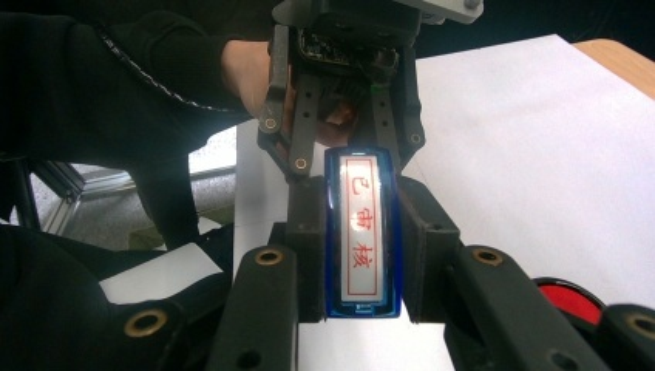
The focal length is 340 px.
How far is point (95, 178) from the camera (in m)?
1.489
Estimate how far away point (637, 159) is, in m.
0.336
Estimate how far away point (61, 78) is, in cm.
25.9
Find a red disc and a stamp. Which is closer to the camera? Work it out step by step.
Red disc: pixel (570, 302), depth ≈ 24.1 cm
Stamp: pixel (351, 152), depth ≈ 10.7 cm
Depths: 10.7 < 24.1
Closer: stamp
